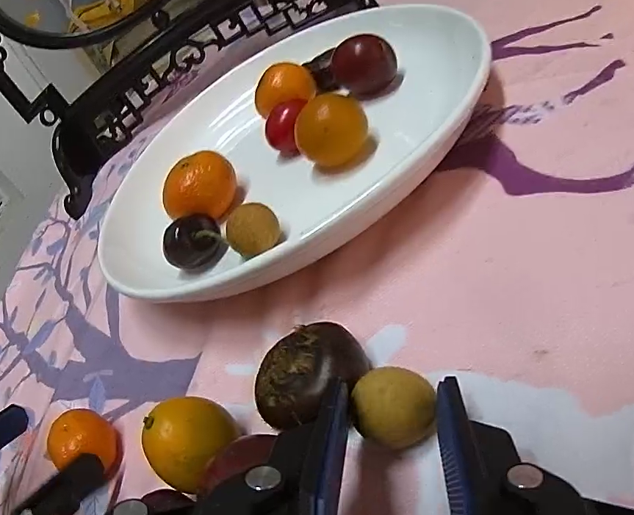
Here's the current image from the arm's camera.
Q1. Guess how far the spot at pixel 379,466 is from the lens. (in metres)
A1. ~0.129 metres

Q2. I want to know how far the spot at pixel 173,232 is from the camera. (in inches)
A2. ~8.6 inches

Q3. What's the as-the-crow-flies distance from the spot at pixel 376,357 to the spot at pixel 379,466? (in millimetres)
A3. ~40 millimetres

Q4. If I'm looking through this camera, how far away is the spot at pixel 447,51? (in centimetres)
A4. ~23.3 centimetres

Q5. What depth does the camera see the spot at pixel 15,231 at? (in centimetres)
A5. ~113.4 centimetres

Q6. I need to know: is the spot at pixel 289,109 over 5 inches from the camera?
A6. yep

